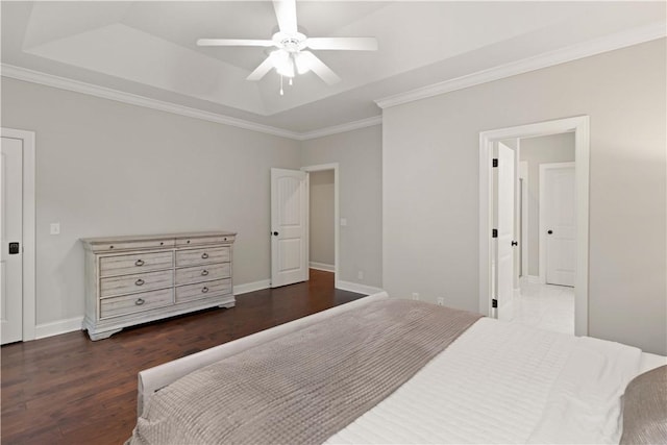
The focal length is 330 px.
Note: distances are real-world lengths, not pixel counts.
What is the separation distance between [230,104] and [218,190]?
125 cm

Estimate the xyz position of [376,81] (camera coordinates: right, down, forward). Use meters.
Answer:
(0.46, -1.51, 3.51)

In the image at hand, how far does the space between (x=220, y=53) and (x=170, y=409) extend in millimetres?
3758

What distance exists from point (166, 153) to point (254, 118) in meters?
1.38

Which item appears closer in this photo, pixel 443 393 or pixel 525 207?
pixel 443 393

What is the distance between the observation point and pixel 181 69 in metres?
3.79

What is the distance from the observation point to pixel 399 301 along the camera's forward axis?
2377 mm

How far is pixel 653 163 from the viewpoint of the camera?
8.23 ft

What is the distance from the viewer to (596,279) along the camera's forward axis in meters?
2.75

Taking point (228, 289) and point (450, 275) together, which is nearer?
point (450, 275)

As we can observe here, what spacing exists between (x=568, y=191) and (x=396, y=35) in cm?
439

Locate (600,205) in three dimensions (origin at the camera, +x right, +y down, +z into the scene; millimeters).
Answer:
(2230, -139, 2725)

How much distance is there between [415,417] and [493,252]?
270 cm

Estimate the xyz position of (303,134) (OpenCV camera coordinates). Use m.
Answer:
(-0.54, -1.58, 5.90)

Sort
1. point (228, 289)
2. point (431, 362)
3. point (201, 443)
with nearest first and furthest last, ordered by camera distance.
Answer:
1. point (201, 443)
2. point (431, 362)
3. point (228, 289)

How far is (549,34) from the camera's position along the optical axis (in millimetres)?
2600

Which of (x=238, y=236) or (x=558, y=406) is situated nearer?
(x=558, y=406)

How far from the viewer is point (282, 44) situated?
2422mm

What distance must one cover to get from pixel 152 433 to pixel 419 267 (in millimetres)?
3123

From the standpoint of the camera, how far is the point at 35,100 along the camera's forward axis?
3346 mm

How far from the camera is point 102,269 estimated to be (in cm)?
336

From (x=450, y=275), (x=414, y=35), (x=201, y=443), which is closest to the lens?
(x=201, y=443)

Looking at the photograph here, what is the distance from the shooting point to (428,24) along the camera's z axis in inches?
115
